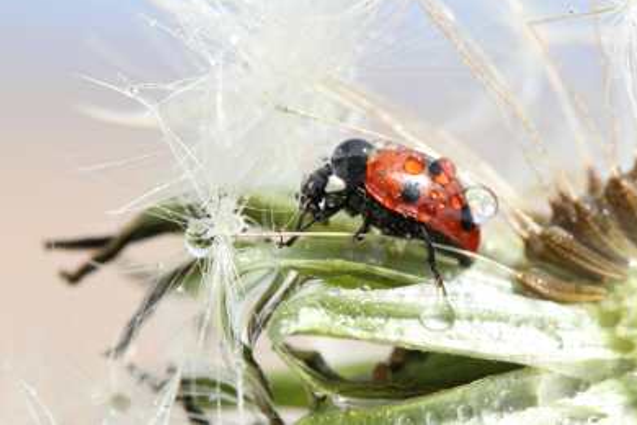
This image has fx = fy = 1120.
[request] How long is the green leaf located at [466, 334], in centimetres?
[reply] about 1.2 cm
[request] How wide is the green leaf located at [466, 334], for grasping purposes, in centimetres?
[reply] about 0.2 cm
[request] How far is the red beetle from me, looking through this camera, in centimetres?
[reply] about 4.1 cm
